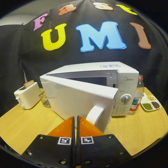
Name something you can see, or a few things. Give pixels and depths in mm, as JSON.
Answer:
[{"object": "wooden counter", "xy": [25, 126], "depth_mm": 275}]

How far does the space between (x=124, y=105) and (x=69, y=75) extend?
9.98 inches

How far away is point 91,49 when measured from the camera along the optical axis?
0.53 metres

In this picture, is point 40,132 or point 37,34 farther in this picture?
point 37,34

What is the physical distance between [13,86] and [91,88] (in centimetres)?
101.5

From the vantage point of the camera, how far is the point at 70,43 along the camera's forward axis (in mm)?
546

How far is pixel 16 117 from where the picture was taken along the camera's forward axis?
1.085 feet

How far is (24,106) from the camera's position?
416 millimetres

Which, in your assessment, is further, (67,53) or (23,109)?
(67,53)

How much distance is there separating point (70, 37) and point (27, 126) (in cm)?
79.2

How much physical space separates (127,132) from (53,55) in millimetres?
824

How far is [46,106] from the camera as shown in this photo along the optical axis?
45.4 cm

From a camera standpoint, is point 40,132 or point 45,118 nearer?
point 40,132

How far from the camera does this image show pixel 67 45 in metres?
0.56

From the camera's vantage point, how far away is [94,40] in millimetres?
486

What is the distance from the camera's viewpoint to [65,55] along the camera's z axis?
0.60m

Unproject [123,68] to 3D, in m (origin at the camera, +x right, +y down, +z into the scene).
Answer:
(0.142, -0.064, 0.242)

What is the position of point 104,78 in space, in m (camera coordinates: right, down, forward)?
(0.071, -0.022, 0.261)
